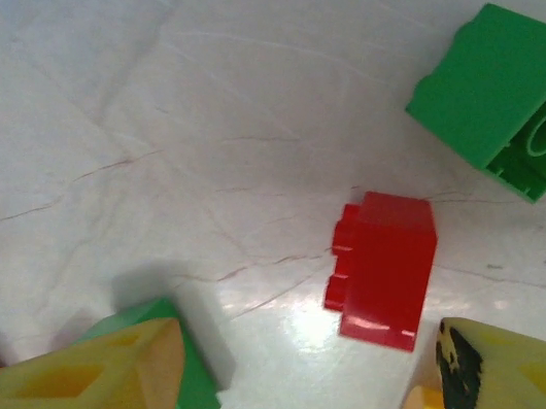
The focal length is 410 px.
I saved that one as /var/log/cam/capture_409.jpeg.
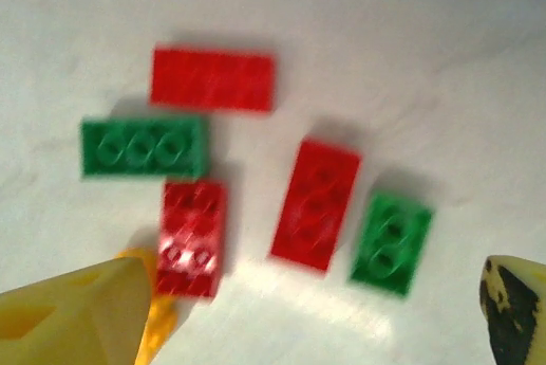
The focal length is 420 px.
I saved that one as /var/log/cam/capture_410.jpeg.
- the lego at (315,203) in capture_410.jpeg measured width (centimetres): 3.2
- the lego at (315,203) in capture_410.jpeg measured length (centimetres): 6.4
